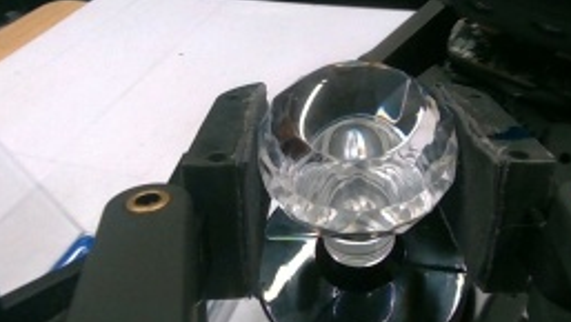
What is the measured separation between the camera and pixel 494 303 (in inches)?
4.69

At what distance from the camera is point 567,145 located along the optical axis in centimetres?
12.8

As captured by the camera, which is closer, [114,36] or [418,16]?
[418,16]

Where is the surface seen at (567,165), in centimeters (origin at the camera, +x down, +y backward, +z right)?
(0.1, -12.6, 7.7)

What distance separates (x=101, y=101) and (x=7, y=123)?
2.71 inches

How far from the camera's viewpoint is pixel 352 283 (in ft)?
0.331

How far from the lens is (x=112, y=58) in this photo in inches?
17.85

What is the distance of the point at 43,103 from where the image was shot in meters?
0.404

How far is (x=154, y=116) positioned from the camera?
37.6cm

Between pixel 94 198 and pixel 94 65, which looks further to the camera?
pixel 94 65

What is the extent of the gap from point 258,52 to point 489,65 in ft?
1.035

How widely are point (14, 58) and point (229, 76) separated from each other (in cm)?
21.4

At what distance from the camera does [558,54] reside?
0.134m

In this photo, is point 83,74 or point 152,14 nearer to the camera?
point 83,74

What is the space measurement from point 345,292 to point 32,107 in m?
0.375

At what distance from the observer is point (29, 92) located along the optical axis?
0.420 metres

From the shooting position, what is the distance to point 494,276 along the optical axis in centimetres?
7.7

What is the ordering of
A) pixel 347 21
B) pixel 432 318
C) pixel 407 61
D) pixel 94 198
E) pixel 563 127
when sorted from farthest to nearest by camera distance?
pixel 347 21
pixel 94 198
pixel 407 61
pixel 563 127
pixel 432 318

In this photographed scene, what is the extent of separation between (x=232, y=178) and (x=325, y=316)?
0.044 meters

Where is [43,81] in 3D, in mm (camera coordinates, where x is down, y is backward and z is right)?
(-69, -433, -208)

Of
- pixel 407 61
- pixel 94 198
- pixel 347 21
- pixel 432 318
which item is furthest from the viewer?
pixel 347 21

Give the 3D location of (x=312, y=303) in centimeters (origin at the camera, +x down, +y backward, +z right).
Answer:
(3.0, -10.3, 0.6)

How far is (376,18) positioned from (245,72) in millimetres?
151
